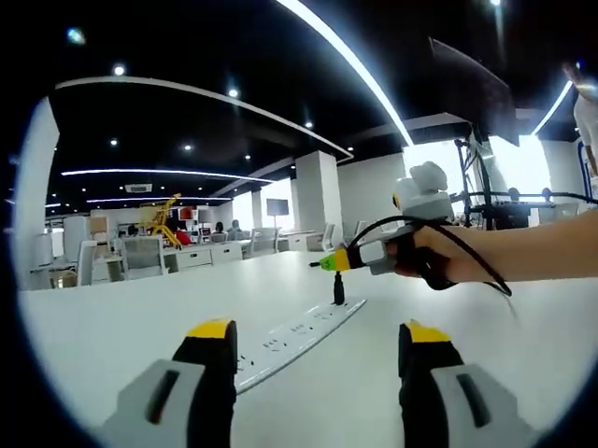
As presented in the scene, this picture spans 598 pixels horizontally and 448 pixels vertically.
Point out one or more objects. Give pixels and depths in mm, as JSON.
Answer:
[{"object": "power strip", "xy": [285, 341], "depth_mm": 189}, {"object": "black USB plug", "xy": [336, 290], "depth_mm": 275}]

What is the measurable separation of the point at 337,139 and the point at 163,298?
4529mm

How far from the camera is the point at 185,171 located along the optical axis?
422.0 cm

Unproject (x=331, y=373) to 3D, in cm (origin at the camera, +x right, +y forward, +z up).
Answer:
(1.5, 13.3, -12.2)

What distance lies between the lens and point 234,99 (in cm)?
210.2

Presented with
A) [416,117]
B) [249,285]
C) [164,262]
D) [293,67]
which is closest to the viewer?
[249,285]

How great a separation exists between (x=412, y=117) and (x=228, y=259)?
12.862ft

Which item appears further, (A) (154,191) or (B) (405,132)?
(A) (154,191)

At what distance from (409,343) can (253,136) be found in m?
4.329

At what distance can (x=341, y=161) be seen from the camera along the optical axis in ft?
18.282

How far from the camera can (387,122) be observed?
3.423m

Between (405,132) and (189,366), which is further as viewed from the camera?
(405,132)

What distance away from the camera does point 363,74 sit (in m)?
1.681

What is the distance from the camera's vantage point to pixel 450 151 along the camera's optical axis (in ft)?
11.063

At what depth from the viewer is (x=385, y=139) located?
4057 millimetres

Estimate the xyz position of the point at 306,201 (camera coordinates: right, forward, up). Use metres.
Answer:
(-0.181, 4.568, 0.652)

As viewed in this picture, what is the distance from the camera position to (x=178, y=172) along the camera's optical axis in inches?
161.98

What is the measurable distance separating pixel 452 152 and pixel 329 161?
2967mm
